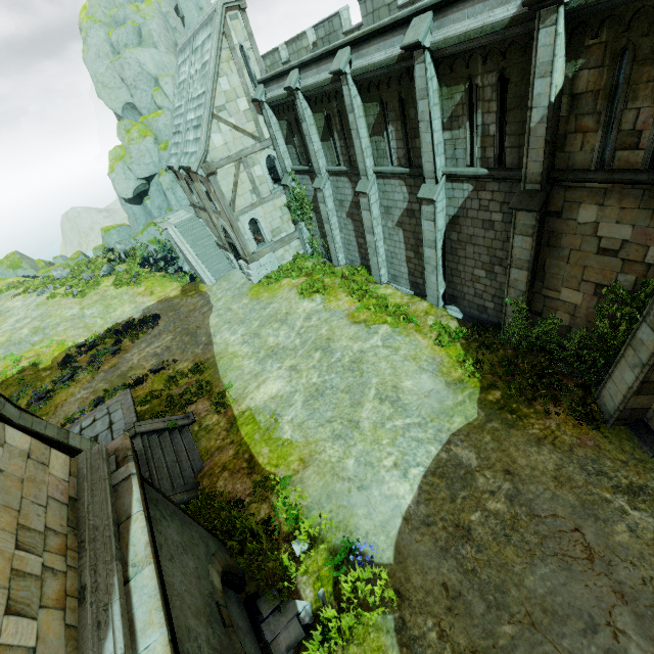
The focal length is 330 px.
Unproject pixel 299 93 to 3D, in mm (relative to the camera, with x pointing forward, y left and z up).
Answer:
(15039, 1245, 10739)

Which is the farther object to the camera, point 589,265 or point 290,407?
point 290,407

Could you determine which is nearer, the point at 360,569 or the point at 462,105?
the point at 360,569

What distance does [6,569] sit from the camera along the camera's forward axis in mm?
3480

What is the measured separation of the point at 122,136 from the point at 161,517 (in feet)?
109

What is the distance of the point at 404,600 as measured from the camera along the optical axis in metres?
7.31

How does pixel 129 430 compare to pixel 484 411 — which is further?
pixel 129 430

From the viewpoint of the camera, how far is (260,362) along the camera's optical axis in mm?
15578

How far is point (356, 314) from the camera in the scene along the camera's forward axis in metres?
15.7

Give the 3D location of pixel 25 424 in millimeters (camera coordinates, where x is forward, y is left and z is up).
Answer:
(9344, 8628, -2789)

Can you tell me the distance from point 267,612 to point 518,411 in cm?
886

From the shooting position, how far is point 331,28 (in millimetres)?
16406

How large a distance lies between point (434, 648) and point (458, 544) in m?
2.08

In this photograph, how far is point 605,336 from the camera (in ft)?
31.5

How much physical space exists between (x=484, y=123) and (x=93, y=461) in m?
12.9

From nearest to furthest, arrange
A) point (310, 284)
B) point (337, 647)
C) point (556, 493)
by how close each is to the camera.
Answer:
point (337, 647) < point (556, 493) < point (310, 284)

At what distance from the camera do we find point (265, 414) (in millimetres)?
12461

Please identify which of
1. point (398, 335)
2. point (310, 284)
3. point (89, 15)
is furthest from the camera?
point (89, 15)

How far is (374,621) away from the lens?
7.08 m

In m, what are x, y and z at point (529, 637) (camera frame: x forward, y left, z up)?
(6.53, -4.05, -6.19)

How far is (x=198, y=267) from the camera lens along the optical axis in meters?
24.5

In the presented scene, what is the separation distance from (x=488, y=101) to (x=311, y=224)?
43.4ft

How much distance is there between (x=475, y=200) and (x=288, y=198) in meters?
12.7
